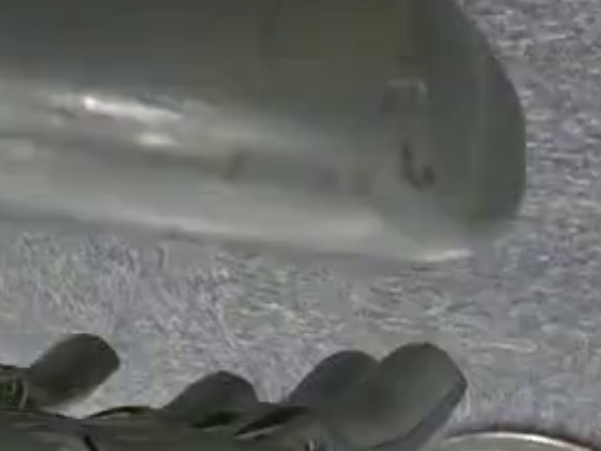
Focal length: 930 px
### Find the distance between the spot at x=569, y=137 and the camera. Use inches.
Approx. 29.1 in

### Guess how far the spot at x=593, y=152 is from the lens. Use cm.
Approx. 74.1 cm

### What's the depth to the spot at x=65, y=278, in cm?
Approx. 110.2 cm

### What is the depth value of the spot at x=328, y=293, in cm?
Approx. 95.0 cm

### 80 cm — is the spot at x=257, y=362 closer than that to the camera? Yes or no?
No

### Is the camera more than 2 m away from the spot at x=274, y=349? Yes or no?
No

